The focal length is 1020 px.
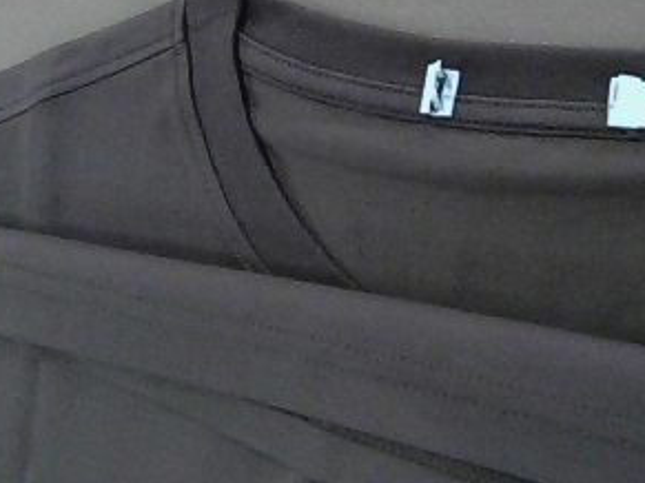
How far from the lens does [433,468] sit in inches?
10.95

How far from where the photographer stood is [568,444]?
264 mm

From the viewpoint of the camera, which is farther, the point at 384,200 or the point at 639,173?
the point at 384,200

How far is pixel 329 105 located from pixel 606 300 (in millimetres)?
91

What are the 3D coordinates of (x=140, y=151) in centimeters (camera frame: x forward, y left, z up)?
(30.6, 5.4, 2.7)

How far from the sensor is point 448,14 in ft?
0.889

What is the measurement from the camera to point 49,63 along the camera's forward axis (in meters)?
0.314

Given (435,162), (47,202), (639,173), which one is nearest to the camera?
(639,173)

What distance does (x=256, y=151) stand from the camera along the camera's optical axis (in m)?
0.293

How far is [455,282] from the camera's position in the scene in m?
0.275

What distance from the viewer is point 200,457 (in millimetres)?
308

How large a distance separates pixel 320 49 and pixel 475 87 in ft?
0.151

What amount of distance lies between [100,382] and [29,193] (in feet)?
0.203

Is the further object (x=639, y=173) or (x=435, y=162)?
(x=435, y=162)

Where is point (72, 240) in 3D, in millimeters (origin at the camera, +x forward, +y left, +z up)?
(316, 76, 1)

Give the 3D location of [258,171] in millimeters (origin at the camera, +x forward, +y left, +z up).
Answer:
(293, 18, 20)

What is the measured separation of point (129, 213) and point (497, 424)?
0.404 ft

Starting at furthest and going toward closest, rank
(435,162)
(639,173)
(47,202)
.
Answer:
(47,202)
(435,162)
(639,173)

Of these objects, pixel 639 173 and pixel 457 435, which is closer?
pixel 639 173

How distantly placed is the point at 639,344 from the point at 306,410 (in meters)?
0.091

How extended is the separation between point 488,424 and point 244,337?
0.234 feet

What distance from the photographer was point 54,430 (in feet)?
1.065

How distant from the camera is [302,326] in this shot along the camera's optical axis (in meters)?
0.287
